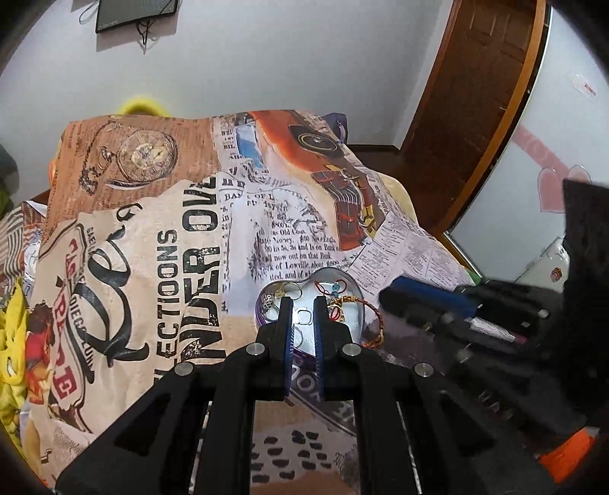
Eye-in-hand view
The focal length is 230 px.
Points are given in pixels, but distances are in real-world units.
The point at (365, 67) lies at a distance from the point at (487, 182) of about 1103mm.
Of the point at (450, 203) and the point at (222, 262), the one farther from the camera is the point at (450, 203).
The depth at the point at (423, 319) is 112mm.
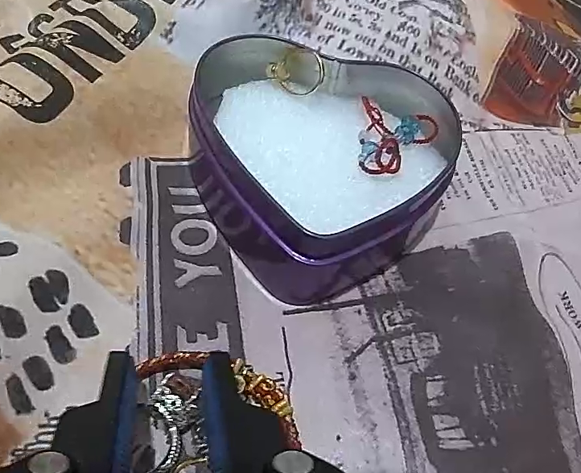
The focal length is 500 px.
The point at (317, 249) lies at a distance from the point at (302, 118) of about 65mm.
Of the point at (317, 249) and the point at (200, 180), the one farther from the camera is the point at (200, 180).
The depth at the point at (302, 118) is 183mm.
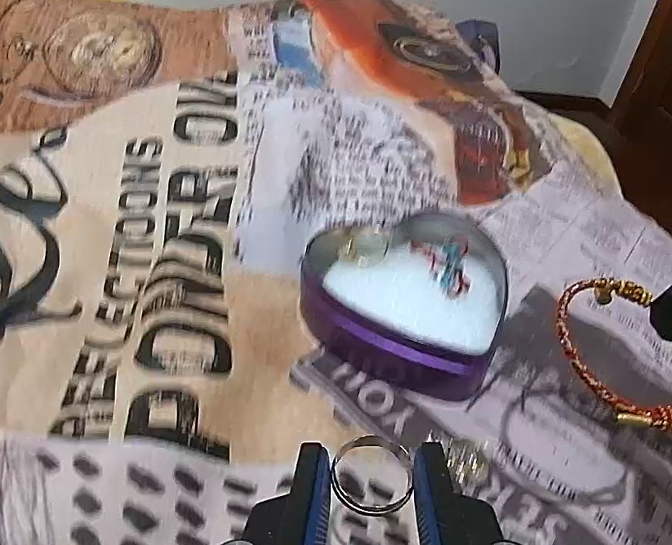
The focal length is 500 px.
The point at (553, 480) lies at a distance from the point at (362, 490) of about 81mm.
Of the point at (24, 47) and the point at (553, 480), the one farther from the camera is the point at (24, 47).
The depth at the point at (362, 490) is 171mm.
